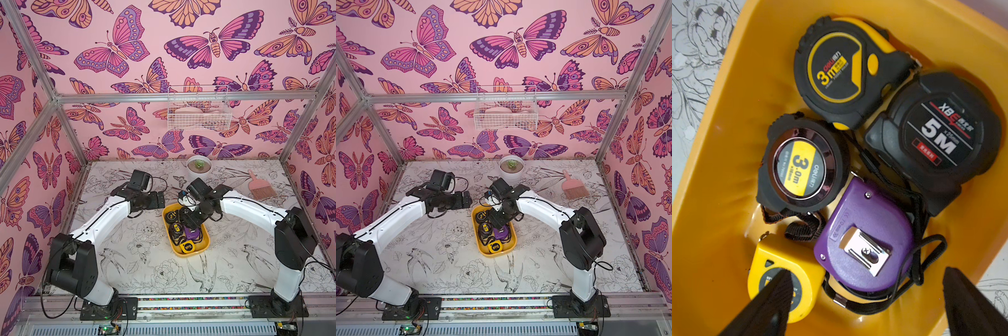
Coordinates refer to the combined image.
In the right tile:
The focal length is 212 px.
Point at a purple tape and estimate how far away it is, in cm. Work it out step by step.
Pixel: (862, 238)
Endpoints: (843, 284), (890, 200)
Size in the image = √((890 − 843)² + (284 − 200)²) = 96 px
Physical size ≈ 6.4 cm
Distance = focal length × physical size / size in the image = 212 × 6.4 / 96 = 14.1 cm
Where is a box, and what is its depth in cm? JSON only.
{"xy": [709, 204], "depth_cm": 14.4}
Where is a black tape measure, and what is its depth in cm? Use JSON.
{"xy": [940, 133], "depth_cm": 12.1}
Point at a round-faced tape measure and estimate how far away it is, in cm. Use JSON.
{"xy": [800, 169], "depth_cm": 13.7}
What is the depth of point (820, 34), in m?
0.127
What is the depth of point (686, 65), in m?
0.180
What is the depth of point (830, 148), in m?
0.136
